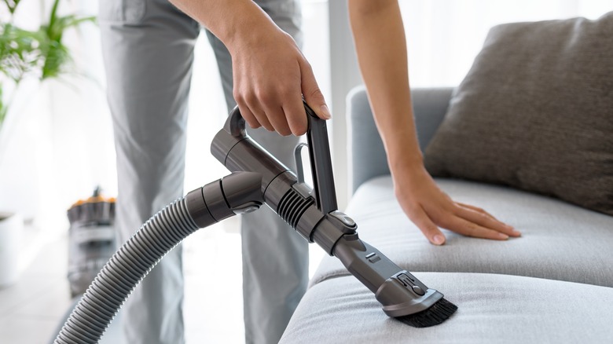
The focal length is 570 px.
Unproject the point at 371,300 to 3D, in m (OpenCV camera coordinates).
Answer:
(0.08, 0.17, 0.74)

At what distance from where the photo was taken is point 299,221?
0.69 m

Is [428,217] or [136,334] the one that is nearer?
[428,217]

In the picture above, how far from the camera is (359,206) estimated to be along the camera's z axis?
4.36ft

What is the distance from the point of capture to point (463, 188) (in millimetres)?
1429

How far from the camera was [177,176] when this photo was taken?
4.28 ft

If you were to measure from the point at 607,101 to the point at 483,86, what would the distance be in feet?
1.06

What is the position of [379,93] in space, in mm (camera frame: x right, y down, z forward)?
(143, -154, 1116)

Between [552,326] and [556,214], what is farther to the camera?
[556,214]

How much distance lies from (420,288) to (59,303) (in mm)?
1712

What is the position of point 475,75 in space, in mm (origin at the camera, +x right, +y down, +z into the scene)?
(455, -260, 1535)

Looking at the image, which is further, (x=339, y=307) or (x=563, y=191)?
(x=563, y=191)

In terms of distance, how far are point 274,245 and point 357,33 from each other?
49 centimetres

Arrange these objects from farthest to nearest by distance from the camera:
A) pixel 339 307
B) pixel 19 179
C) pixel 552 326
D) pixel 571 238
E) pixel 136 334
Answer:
pixel 19 179 > pixel 136 334 > pixel 571 238 > pixel 339 307 > pixel 552 326

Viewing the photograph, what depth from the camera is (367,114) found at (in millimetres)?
1709

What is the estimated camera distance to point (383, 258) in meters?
0.69

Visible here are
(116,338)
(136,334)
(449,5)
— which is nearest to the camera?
(136,334)

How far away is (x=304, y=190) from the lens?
70cm

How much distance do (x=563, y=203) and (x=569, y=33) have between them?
44 centimetres

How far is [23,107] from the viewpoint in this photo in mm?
2832

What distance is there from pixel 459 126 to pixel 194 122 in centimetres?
151

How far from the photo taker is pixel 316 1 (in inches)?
102

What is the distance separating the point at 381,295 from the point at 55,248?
2.35 metres
